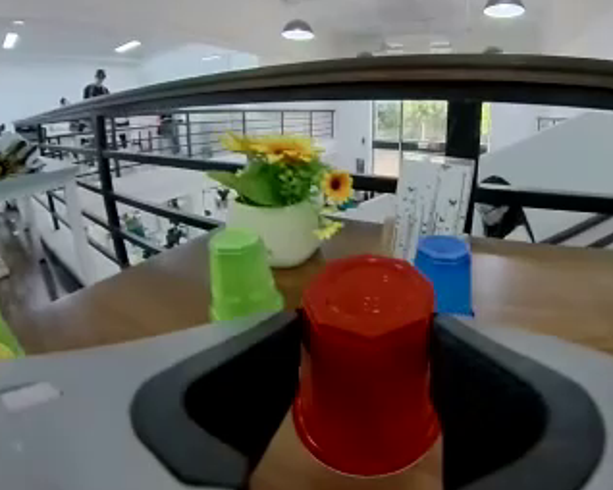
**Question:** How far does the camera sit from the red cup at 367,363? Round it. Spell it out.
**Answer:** Eleven centimetres.

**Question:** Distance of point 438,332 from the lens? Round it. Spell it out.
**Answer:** Ten centimetres.

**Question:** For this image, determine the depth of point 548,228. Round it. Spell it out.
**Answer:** One hundred forty-seven centimetres.

